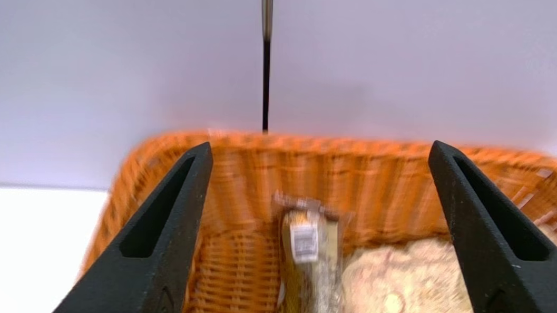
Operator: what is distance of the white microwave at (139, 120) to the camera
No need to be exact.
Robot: no white microwave visible
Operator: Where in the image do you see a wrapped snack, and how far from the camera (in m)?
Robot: (311, 271), 0.20 metres
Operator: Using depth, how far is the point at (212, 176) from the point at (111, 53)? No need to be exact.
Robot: approx. 0.09 metres
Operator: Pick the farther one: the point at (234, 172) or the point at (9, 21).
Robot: the point at (234, 172)
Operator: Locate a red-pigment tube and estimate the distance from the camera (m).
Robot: no red-pigment tube in view
